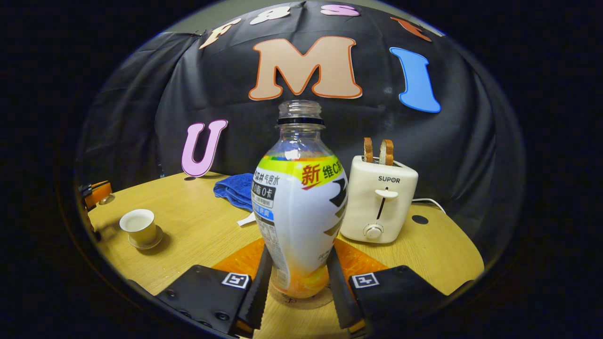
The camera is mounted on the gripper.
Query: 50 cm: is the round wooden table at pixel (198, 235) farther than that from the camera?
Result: No.
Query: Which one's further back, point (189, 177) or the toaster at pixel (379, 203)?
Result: Point (189, 177).
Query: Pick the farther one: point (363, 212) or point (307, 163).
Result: Point (363, 212).
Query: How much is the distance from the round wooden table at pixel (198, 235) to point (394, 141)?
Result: About 51.0 cm.
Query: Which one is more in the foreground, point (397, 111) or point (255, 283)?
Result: Point (255, 283).
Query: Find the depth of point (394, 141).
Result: About 34.9 cm.
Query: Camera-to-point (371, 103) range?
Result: About 32.8 cm.
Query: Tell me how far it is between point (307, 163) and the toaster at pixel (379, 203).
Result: About 16.5 cm.
